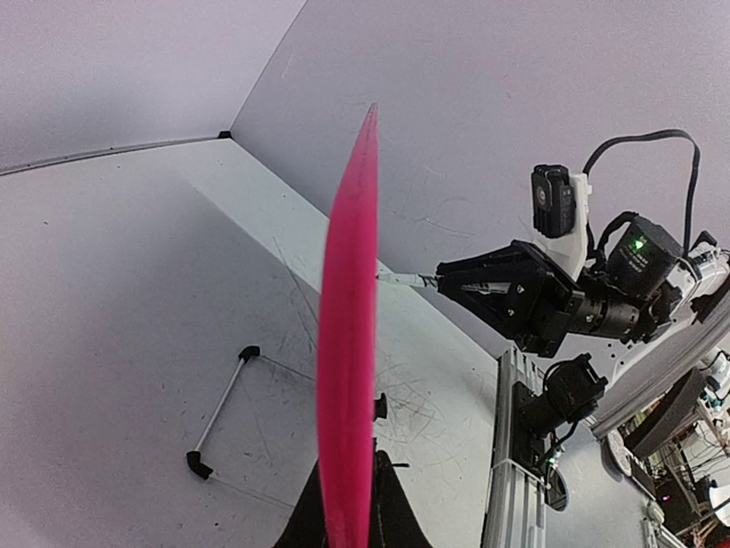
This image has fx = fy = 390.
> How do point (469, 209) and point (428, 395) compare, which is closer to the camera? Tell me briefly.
Depth-wise, of point (469, 209) and point (428, 395), the nearer is point (428, 395).
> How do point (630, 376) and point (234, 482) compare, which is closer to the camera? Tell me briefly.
Depth-wise, of point (630, 376) and point (234, 482), the nearer is point (234, 482).
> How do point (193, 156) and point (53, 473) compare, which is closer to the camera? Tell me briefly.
Depth-wise, of point (193, 156) and point (53, 473), the nearer is point (53, 473).
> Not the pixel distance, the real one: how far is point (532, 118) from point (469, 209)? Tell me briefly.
The 3D distance between point (532, 118) and point (469, 209) comes to 199mm.
